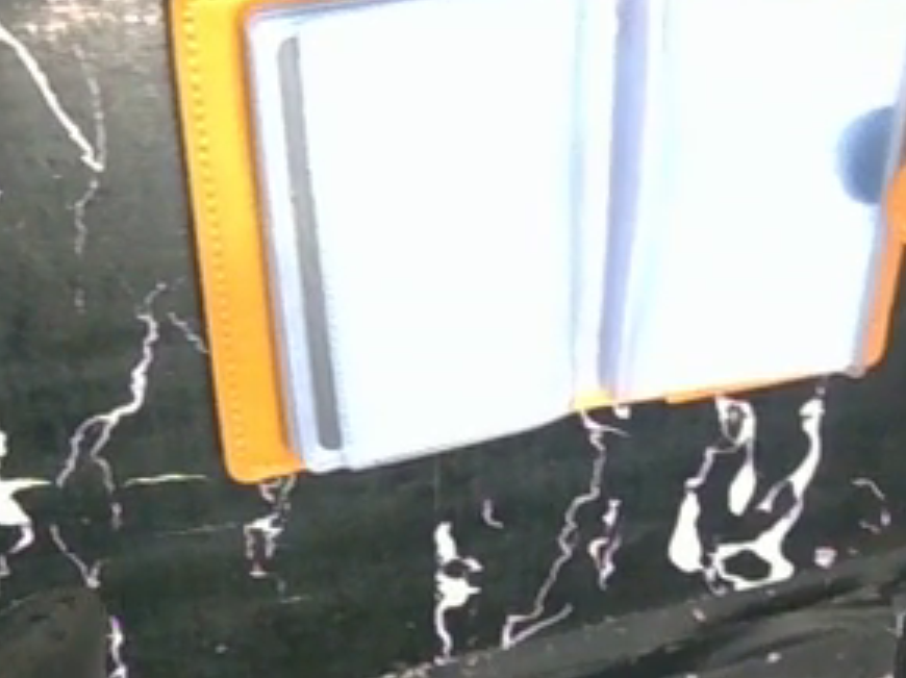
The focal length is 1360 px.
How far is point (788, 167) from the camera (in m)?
0.281
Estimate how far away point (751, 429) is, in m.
0.338
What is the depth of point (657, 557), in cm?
35.2
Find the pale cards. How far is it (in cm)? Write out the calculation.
Pixel: (432, 204)
Edge pixels: (267, 234), (600, 207)
Size in pixels = √((600 - 267)² + (234 - 207)²) = 334 px
True size ≈ 6.7 cm
Distance from the camera = focal length · true size / size in pixels = 1360 · 6.7 / 334 = 27.3 cm
